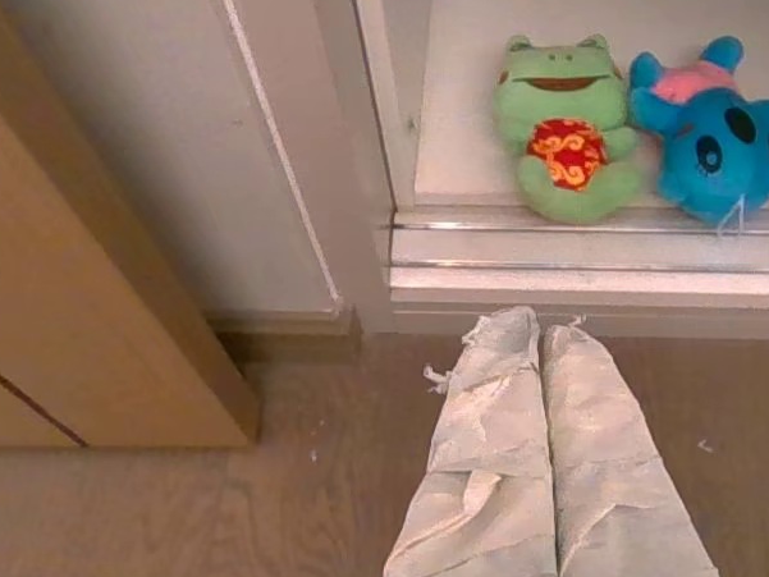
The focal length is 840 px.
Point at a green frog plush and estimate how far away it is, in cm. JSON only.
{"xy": [562, 91], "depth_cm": 73.7}
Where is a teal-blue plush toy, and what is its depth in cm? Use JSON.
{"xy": [727, 164], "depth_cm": 69.1}
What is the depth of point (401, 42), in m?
0.684
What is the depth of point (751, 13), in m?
0.871
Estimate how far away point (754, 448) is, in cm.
75.4
